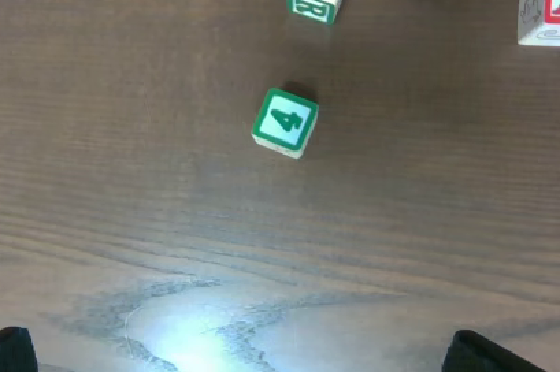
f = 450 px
- To land on the green block near (303, 4), should the green-marked cube near (288, 114) move up or down on screen?
- Up
- Hey, quick question: would the green-marked cube near (288, 114) be too wide for the gripper if the fingers open to 7.2 centimeters?
- No
